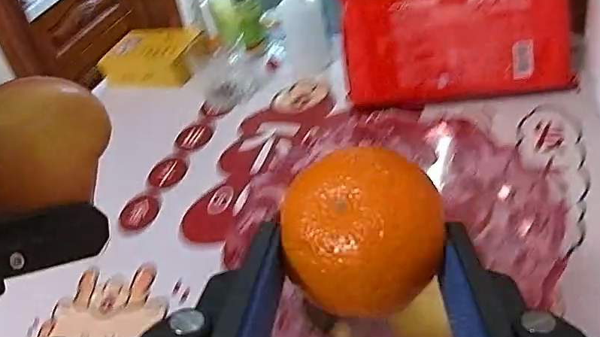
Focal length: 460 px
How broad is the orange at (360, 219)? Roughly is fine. About 4 centimeters
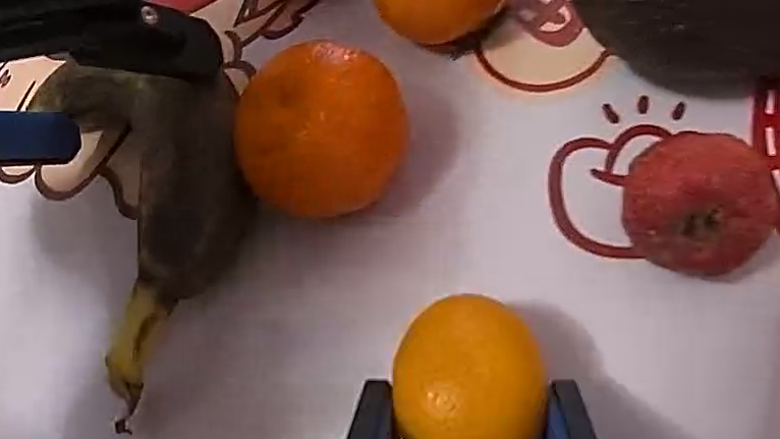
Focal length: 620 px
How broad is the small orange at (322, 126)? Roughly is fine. About 4 centimeters
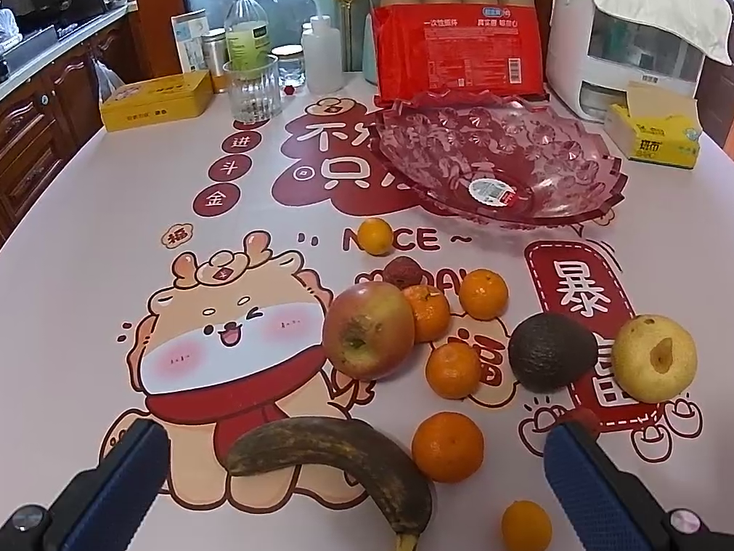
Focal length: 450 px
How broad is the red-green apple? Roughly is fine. About 6 centimeters
